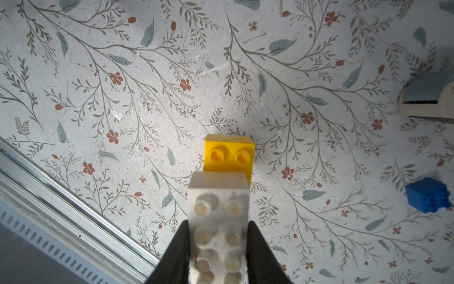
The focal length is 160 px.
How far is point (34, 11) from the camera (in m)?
0.19
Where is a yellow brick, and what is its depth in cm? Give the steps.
Location: (229, 150)
Opposite edges: (204, 155), (253, 160)
Size in the image = sqrt((253 - 204)^2 + (160 - 155)^2) = 49 px
Physical size: about 3.1 cm
Distance from the camera = focal length * physical size / size in the image = 160 * 3.1 / 49 = 10.1 cm
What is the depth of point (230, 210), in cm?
8.1
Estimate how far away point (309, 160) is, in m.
0.22
